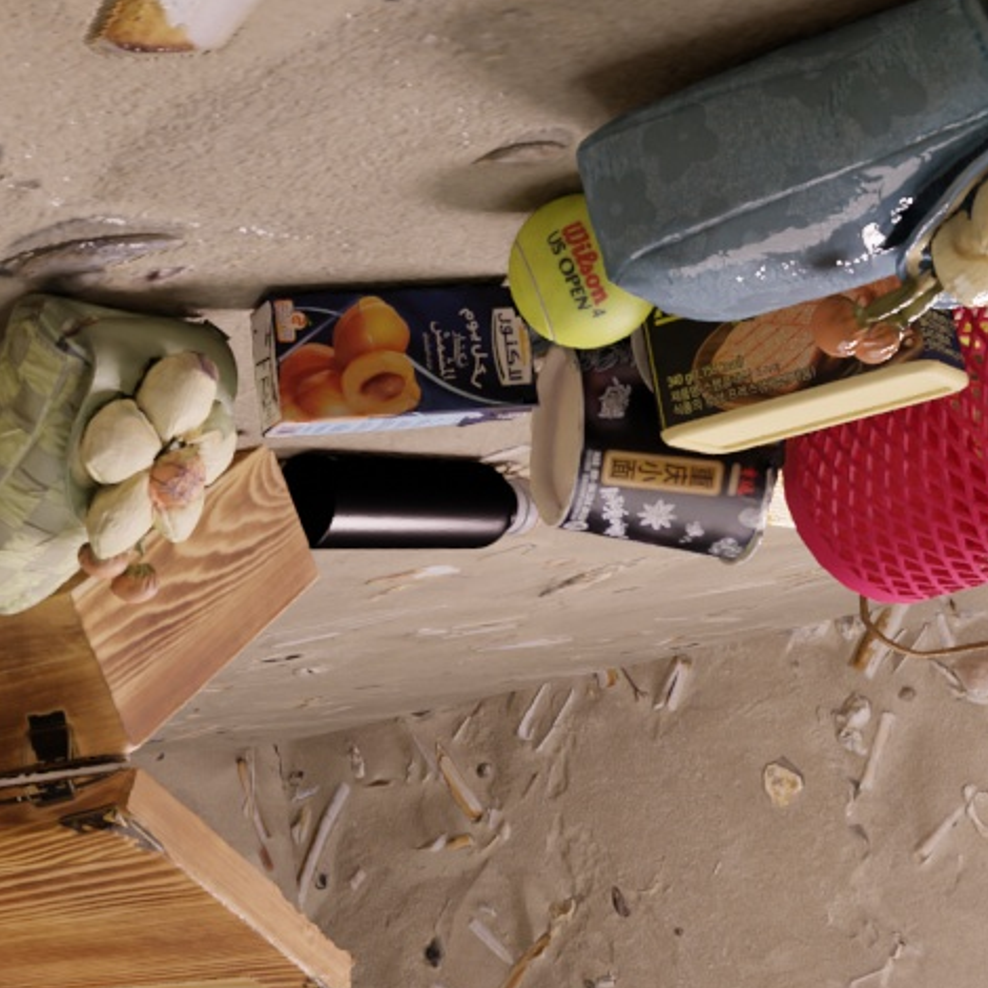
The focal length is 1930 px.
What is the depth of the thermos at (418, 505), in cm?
131.1
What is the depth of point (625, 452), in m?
1.000
